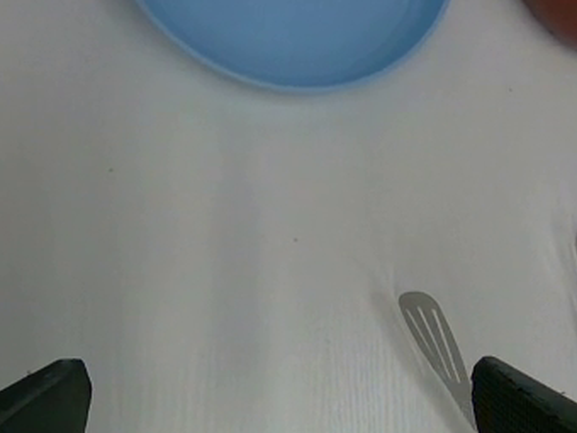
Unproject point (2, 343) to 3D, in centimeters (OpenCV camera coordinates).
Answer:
(-13.7, 6.1, 30.9)

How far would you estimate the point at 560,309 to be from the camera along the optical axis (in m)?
0.397

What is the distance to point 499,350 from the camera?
38.1 cm

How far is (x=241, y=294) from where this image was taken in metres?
0.346

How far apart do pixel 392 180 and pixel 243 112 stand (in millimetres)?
92

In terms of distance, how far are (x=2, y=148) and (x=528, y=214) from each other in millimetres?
297

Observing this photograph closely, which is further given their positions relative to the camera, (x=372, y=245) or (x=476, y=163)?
(x=476, y=163)

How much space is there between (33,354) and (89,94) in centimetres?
13.4

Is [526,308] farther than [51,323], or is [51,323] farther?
[526,308]

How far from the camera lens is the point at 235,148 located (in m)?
0.360

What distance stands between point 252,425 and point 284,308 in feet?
0.209

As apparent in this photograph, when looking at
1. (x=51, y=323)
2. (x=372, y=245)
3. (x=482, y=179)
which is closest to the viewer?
(x=51, y=323)

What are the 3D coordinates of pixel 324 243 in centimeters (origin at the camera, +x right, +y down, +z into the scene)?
(2.0, 1.5, 36.4)

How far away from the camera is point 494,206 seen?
1.305ft

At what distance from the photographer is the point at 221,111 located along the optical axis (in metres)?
0.362

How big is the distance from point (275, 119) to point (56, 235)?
0.431 ft

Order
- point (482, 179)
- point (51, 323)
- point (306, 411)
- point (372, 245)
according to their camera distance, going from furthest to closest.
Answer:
point (482, 179)
point (372, 245)
point (306, 411)
point (51, 323)

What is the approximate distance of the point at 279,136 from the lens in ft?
1.208

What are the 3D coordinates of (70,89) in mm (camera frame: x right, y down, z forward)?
(-111, -64, 342)

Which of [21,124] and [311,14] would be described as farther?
[311,14]

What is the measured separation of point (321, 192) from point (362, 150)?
0.116 feet

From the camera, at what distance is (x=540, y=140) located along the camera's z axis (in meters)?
0.415

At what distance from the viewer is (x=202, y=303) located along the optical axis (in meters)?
0.340
